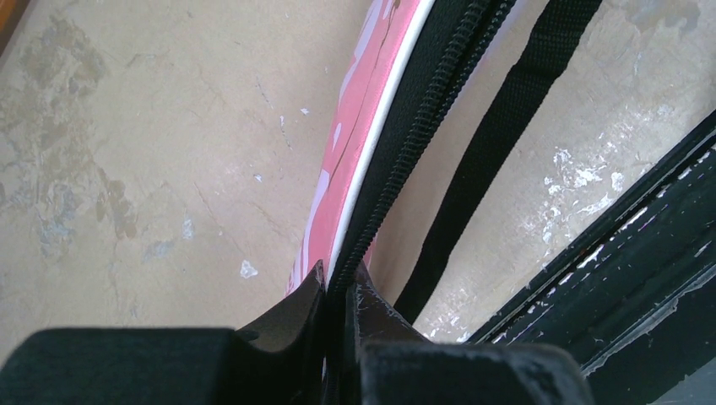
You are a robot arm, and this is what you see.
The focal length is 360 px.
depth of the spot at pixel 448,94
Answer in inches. 3.6
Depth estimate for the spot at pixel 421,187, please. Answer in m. 0.296
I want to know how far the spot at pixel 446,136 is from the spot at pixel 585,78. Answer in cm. 10.9
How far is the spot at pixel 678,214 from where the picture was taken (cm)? 26.1
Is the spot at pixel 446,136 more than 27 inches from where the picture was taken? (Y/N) N
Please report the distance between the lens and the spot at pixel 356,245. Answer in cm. 10.6
